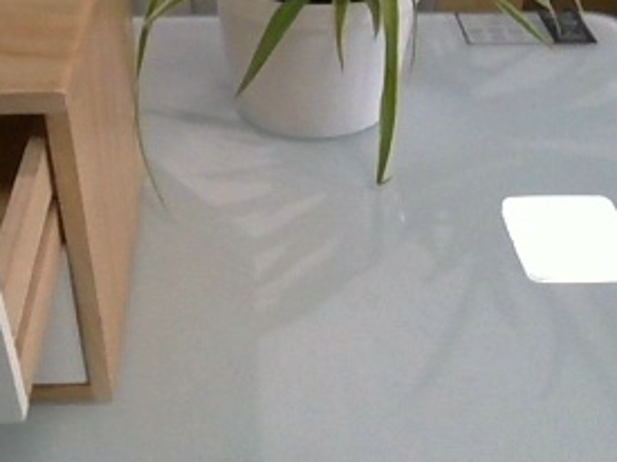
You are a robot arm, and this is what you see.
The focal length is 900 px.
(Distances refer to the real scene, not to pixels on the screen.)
[INFO] straight-line distance the point at <555, 398> to the point at <366, 34>: 286 mm
[INFO] farther of the point at <366, 34> and the point at <555, 398>: the point at <366, 34>
[INFO] lens-to-point at <288, 158> distance: 736 mm
